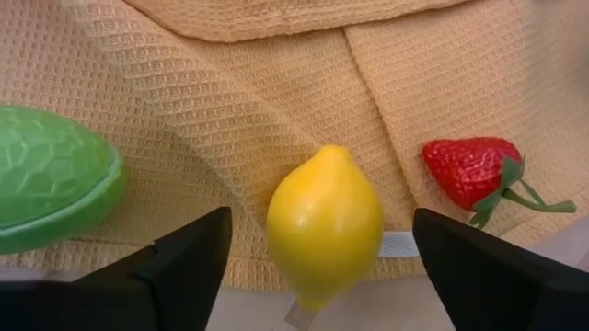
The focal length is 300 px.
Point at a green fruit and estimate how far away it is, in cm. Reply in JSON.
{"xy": [51, 188], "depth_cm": 8.6}
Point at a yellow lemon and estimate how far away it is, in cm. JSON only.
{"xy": [324, 223], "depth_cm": 10.0}
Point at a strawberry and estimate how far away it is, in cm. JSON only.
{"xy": [474, 172], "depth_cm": 11.6}
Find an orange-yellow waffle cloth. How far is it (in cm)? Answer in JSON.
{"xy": [230, 109], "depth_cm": 10.8}
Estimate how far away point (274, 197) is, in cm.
11.1
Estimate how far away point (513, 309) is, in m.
0.064
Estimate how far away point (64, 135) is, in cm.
9.2
